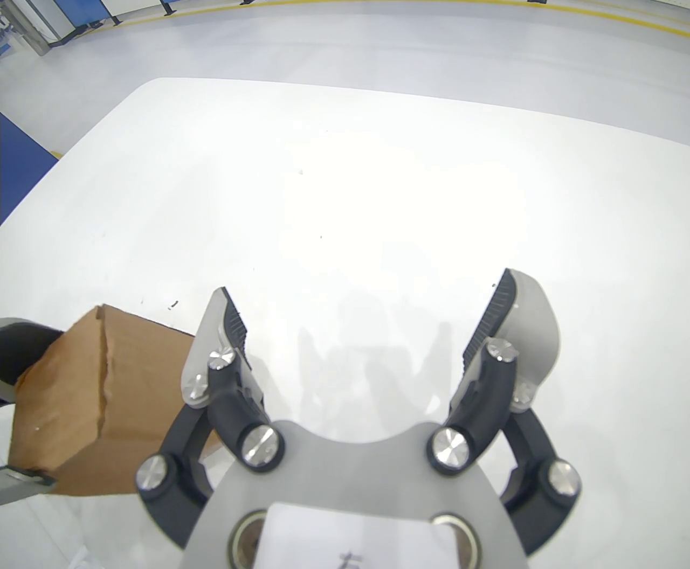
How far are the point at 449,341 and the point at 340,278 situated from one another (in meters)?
0.11

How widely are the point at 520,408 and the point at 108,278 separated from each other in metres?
0.41

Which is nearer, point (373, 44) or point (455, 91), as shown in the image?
point (455, 91)

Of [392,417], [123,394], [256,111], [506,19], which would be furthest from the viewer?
[506,19]

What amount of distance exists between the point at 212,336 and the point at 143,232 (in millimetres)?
327

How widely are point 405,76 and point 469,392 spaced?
196.3 centimetres

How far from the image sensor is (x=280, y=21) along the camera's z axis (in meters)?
2.34

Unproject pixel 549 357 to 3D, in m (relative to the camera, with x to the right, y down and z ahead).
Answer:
(0.056, 0.025, 0.074)

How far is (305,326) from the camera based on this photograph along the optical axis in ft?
0.77

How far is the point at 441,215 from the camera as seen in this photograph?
0.27 m

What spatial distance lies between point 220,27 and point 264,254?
362.4 cm

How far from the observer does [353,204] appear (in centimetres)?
29.1

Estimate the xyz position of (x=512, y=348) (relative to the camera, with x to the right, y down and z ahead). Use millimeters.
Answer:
(46, 23, 75)

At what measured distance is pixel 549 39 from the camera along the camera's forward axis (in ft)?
5.14

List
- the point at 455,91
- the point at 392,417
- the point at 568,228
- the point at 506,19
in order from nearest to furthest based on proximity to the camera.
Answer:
the point at 392,417, the point at 568,228, the point at 455,91, the point at 506,19

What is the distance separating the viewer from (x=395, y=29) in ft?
6.24

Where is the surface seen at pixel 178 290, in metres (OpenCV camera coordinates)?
(-0.189, 0.021, 0.270)

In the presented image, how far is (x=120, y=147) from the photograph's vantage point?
16.79 inches

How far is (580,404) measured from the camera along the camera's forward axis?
0.18 m

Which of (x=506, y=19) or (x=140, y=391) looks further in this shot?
(x=506, y=19)

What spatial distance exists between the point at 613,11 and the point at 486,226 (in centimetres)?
288.6

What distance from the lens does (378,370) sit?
20.7cm

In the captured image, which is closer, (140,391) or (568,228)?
(140,391)
